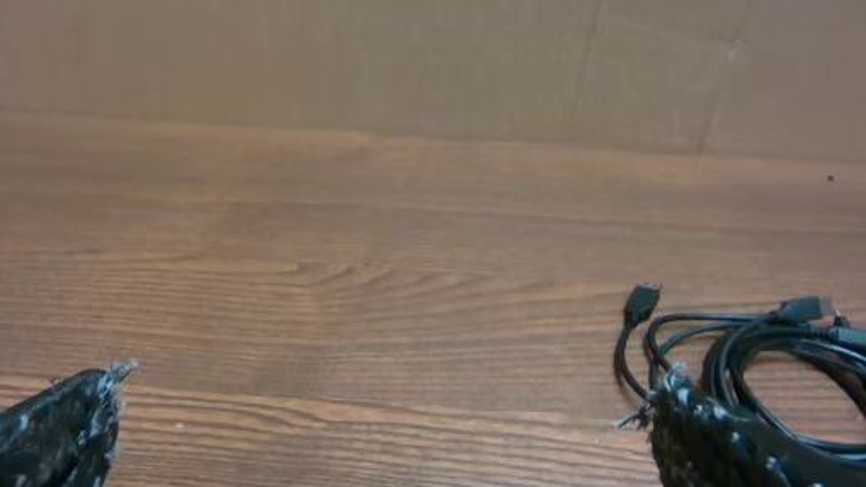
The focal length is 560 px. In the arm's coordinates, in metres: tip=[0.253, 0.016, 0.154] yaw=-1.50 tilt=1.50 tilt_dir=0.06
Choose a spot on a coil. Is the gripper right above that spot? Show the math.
Coil: pixel (800, 361)
Going straight down, the gripper lands: below the picture
Offset right in the picture ≈ 0.261 m
Offset up in the picture ≈ 0.181 m
Picture right, in the arm's axes = (cos(yaw), sin(yaw)) = (cos(-1.50), sin(-1.50)) = (0.071, -0.997)
Picture up, in the arm's axes = (-sin(yaw), cos(yaw)) = (0.997, 0.071)
Move = offset right * picture right + offset up * picture up = 0.261 * (0.071, -0.997) + 0.181 * (0.997, 0.071) = (0.199, -0.247) m
Goal = tip + move = (0.253, 0.016) + (0.199, -0.247) = (0.452, -0.231) m
Distance to move = sqrt(0.199^2 + (-0.247)^2) = 0.317 m
Lined up (within 0.02 m)? 0.317 >= 0.02, so no
